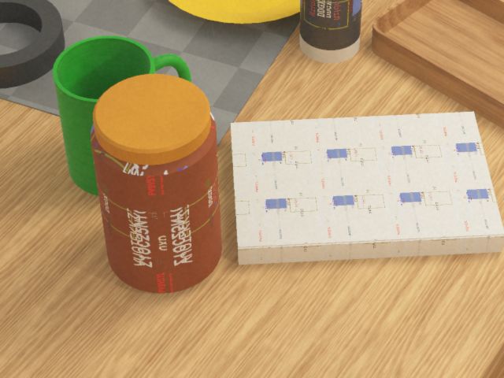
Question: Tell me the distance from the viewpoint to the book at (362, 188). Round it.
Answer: Around 1.02 metres.

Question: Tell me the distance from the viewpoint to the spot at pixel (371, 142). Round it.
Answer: Around 1.06 metres.

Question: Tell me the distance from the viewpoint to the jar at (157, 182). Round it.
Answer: Around 0.89 metres.

